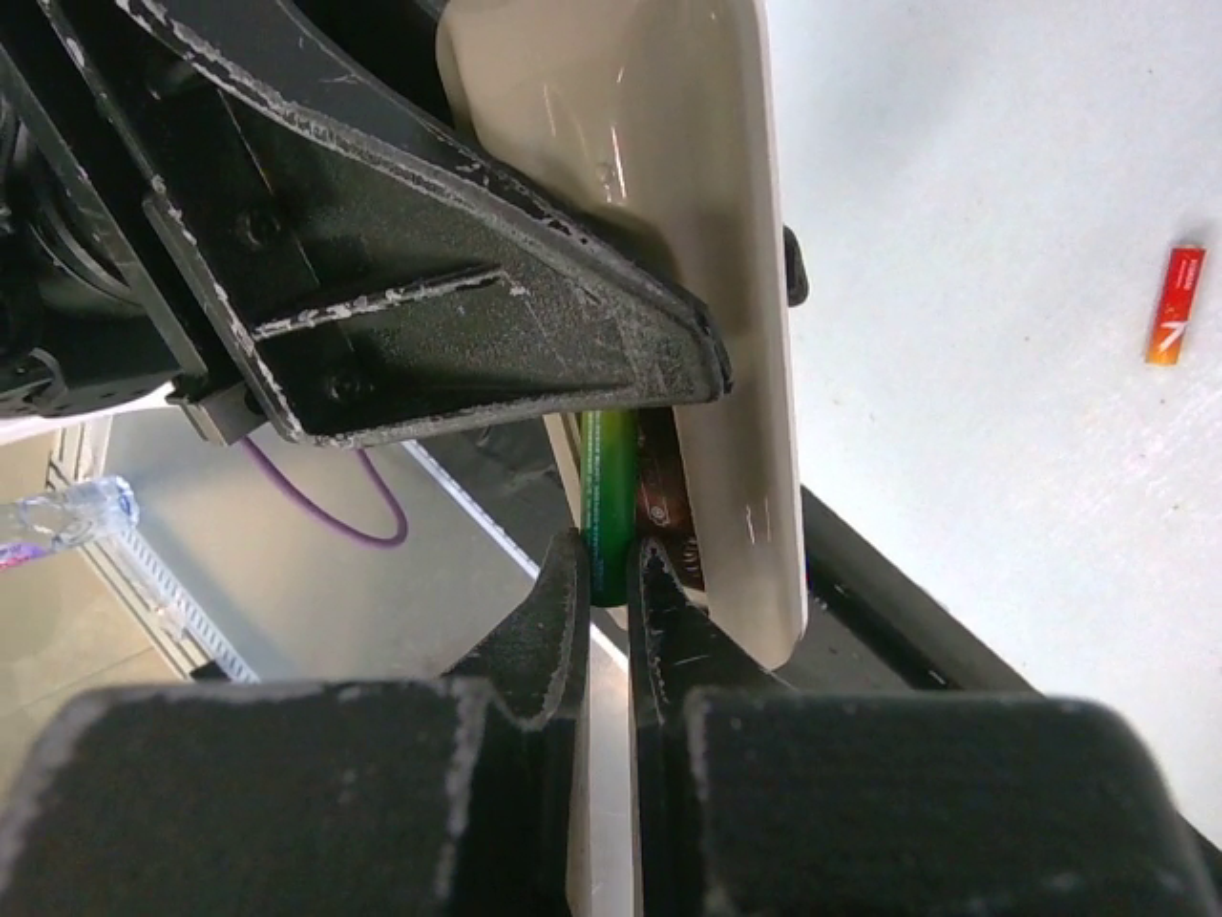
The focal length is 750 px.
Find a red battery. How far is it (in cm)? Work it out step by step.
Pixel: (1177, 306)
Endpoints: (1159, 366), (1190, 244)
Span in the image = √((1190 - 1159)² + (366 - 244)²) = 126 px
Physical span ≈ 4.5 cm
Distance from the camera = focal length × physical span / span in the image = 750 × 4.5 / 126 = 26.8 cm
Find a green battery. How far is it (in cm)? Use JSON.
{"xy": [611, 488], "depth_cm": 13.1}
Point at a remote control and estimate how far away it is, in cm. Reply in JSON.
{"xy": [697, 230], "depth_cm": 10.3}
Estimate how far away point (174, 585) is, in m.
0.725
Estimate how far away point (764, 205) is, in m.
0.105
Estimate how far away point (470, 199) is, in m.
0.103
